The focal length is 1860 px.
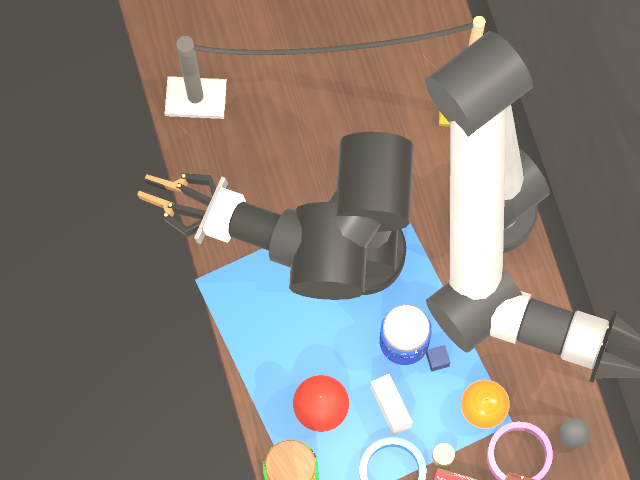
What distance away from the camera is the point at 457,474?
2.651 metres

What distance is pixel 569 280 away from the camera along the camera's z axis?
12.240 ft

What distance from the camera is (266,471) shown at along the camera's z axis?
2553mm

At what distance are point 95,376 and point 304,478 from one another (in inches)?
47.72

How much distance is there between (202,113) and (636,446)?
1.291 m

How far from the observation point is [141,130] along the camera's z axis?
3.823 metres

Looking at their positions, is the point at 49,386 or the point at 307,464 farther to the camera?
the point at 49,386

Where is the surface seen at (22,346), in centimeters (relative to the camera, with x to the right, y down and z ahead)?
(-59.2, 21.2, 370.1)

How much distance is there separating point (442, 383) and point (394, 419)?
10.5cm

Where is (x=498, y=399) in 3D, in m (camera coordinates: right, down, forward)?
(0.254, 0.227, 2.646)

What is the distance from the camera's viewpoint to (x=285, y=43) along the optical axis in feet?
9.395

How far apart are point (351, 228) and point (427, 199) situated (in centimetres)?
41.5

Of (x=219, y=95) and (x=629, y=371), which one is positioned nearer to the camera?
(x=629, y=371)

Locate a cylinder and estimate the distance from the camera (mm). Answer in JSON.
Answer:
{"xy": [443, 455], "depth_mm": 2660}

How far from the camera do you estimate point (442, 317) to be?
259.5 centimetres

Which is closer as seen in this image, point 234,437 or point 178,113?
point 178,113

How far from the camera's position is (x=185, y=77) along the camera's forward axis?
8.931 ft

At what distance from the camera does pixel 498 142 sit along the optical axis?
2448 mm
